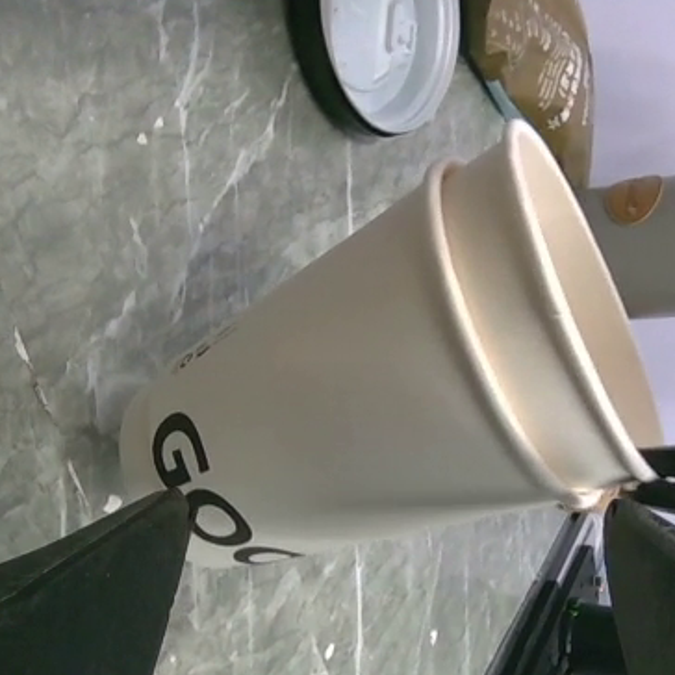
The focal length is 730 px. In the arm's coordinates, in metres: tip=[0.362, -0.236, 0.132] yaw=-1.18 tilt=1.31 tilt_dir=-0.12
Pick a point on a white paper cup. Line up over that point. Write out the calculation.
White paper cup: at (358, 410)
Spot straight below the gripper: (29, 506)
Gap right in the image ≈ -0.003 m
Gap up in the image ≈ 0.021 m
Image right, in the arm's axes = (cos(yaw), sin(yaw)) = (cos(-1.18), sin(-1.18)) = (0.381, -0.925)
Image up, in the arm's axes = (-sin(yaw), cos(yaw)) = (0.925, 0.381)
Move = gap right × image right + gap up × image up = -0.003 × (0.381, -0.925) + 0.021 × (0.925, 0.381) = (0.018, 0.011) m
Goal = tip + move = (0.362, -0.236) + (0.018, 0.011) = (0.380, -0.225) m
Distance to move = √(0.018² + 0.011²) = 0.021 m
Lined up already (within 0.02 m)? 0.021 ≥ 0.02, so no
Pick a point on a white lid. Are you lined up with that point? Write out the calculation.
White lid: at (392, 26)
Spot straight below the gripper: (29, 506)
Gap right in the image ≈ 0.138 m
Gap up in the image ≈ 0.224 m
Image right, in the arm's axes = (cos(yaw), sin(yaw)) = (cos(-1.18), sin(-1.18)) = (0.381, -0.925)
Image up, in the arm's axes = (-sin(yaw), cos(yaw)) = (0.925, 0.381)
Move = gap right × image right + gap up × image up = 0.138 × (0.381, -0.925) + 0.224 × (0.925, 0.381) = (0.260, -0.042) m
Goal = tip + move = (0.362, -0.236) + (0.260, -0.042) = (0.622, -0.278) m
Distance to move = √(0.260² + (-0.042)²) = 0.263 m
Lined up (within 0.02 m)? 0.263 ≥ 0.02, so no
